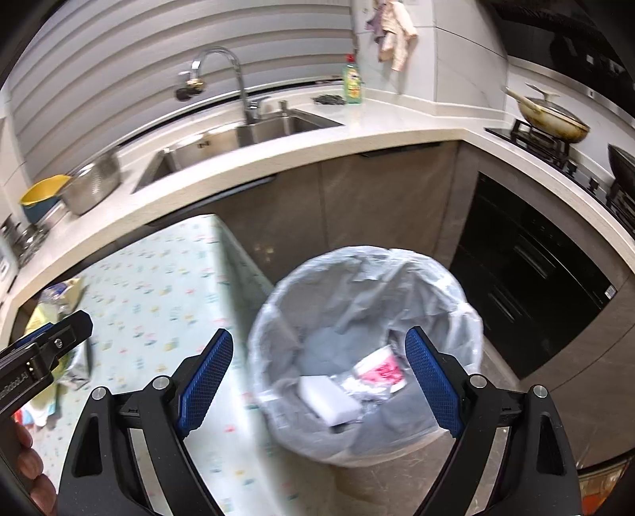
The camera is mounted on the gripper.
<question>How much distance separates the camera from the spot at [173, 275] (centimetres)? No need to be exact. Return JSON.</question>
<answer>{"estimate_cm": 33}</answer>
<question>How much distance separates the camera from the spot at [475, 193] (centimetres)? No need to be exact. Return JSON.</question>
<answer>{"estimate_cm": 69}</answer>
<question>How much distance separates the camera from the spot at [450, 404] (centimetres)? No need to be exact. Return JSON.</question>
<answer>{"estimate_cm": 6}</answer>
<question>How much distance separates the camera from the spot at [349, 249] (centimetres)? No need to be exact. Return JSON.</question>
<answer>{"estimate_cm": 31}</answer>
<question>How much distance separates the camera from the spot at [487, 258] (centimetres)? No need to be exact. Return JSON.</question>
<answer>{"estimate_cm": 74}</answer>
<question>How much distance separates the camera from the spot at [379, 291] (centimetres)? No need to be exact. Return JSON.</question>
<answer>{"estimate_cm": 33}</answer>
